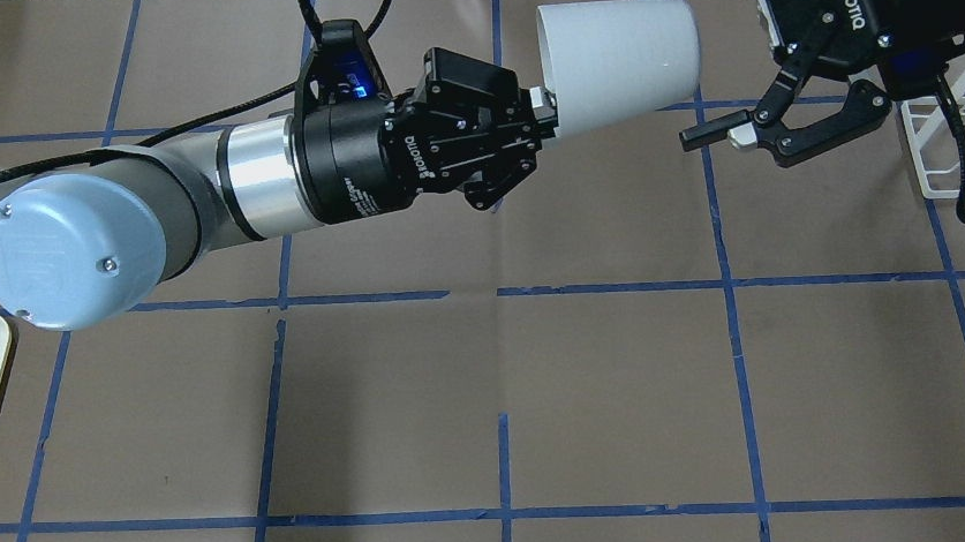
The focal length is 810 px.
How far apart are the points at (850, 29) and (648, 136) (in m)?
0.536
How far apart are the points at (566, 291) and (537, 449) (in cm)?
17.7
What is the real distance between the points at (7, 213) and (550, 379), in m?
0.551
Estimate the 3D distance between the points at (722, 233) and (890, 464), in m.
0.292
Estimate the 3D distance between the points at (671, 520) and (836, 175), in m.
0.441
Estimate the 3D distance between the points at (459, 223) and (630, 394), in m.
0.274
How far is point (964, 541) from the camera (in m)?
0.751
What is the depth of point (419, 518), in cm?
78.8
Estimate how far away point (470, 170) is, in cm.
51.6
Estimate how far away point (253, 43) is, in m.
1.050
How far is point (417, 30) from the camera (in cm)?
104.4
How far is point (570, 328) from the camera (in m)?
0.863
